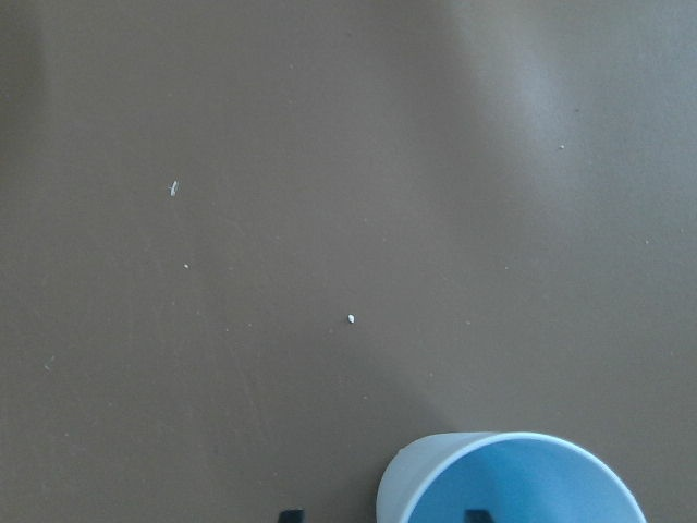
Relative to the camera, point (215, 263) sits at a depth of 0.225 meters.
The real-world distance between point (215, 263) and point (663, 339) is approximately 0.214 meters.
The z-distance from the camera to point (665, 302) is 0.246 meters.
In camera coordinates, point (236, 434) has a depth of 0.212 meters.
